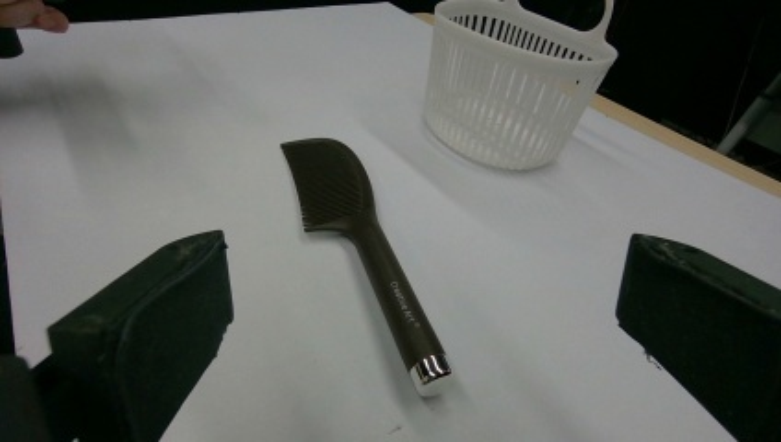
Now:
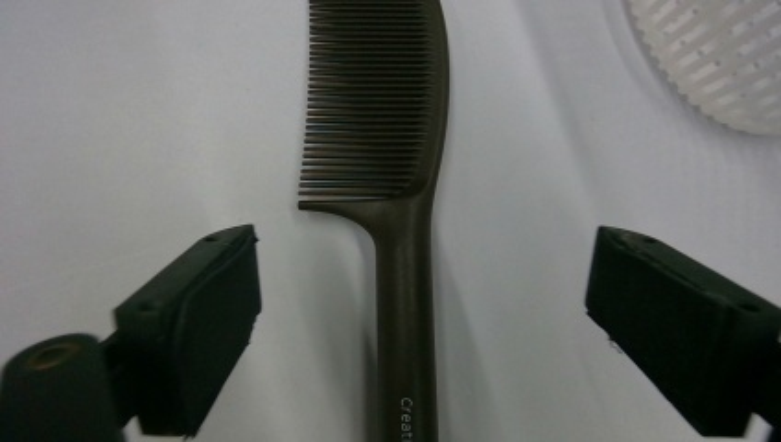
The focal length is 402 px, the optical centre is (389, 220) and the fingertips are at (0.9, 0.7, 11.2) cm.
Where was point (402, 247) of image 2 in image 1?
[368, 234]
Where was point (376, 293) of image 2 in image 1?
[364, 267]
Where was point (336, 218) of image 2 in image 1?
[324, 234]
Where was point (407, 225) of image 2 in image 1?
[367, 223]
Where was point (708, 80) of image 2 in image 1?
[484, 150]
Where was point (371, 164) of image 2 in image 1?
[337, 204]
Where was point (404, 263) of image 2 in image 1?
[370, 236]
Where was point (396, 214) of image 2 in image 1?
[358, 219]
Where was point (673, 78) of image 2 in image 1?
[472, 157]
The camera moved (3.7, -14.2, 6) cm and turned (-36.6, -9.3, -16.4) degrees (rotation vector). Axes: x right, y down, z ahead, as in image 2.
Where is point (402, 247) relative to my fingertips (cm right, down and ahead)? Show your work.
Same point in image 1: (368, 234)
Lens distortion: small
Corrected for the turn = (368, 234) rotated by (36.6, 9.3, 16.4) degrees = (477, -52)
Shift in y = -52 - 247 = -299 px
Pixels from centre = -52 - 220 = -272 px
Depth = (focal length × move down - pixels from centre × move ahead) / shift = (402 × (-14.2) - (-272) × 6) / (-299) = (-5708.4 - (-1632)) / (-299) = -4076.4 / (-299) = 13.6 cm
Right of the camera = (x - centre x) × depth / focal length = (402 - 389) × 13.6 / 402 = 0.4 cm
Down from the camera = (y - centre y) × depth / focal length = (247 - 220) × 13.6 / 402 = 0.9 cm
From the fingertips = (right, down, depth) - fingertips = (0.4, 0.9, 13.6) - (0.9, 0.7, 11.2) = (-0.5, 0.2, 2.4) cm
Between the fingers? no
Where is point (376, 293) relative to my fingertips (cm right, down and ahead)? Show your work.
Same point in image 1: (364, 267)
Lens distortion: small
Corrected for the turn = (364, 267) rotated by (36.6, 9.3, 16.4) degrees = (460, -9)
Shift in y = -9 - 293 = -302 px
Pixels from centre = -9 - 220 = -229 px
Depth = (focal length × move down - pixels from centre × move ahead) / shift = (402 × (-14.2) - (-229) × 6) / (-302) = (-5708.4 - (-1374)) / (-302) = -4334.4 / (-302) = 14.4 cm
Right of the camera = (x - centre x) × depth / focal length = (376 - 389) × 14.4 / 402 = -0.5 cm
Down from the camera = (y - centre y) × depth / focal length = (293 - 220) × 14.4 / 402 = 2.6 cm
From the fingertips = (right, down, depth) - fingertips = (-0.5, 2.6, 14.4) - (0.9, 0.7, 11.2) = (-1.4, 1.9, 3.2) cm
Between the fingers? no
